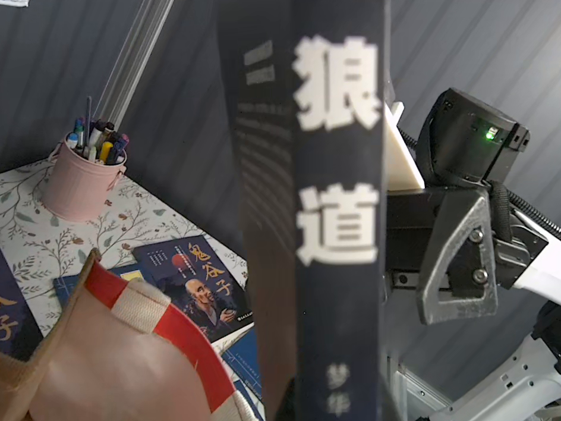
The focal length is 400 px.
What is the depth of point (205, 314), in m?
0.664
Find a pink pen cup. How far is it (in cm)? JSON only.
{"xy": [81, 182], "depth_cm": 64.5}
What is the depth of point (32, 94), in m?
0.641
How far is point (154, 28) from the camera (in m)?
0.781
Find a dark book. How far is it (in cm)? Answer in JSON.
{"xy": [180, 264], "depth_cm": 72.2}
